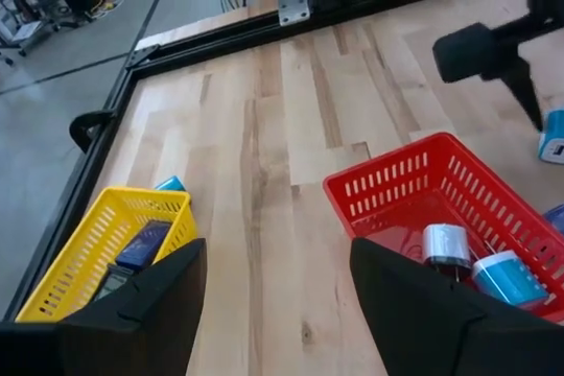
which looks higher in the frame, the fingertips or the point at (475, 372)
The fingertips are higher in the frame.
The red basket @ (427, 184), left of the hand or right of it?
That's right.
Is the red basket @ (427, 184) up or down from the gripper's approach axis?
It's down.
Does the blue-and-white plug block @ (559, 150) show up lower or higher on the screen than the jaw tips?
The blue-and-white plug block @ (559, 150) is higher in the image.
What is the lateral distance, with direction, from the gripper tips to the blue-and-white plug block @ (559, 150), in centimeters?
Best guess: 24.4 cm to the right.
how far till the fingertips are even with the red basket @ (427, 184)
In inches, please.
About 7.2 in.
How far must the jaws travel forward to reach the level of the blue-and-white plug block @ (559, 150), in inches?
Looks like 6.9 in.
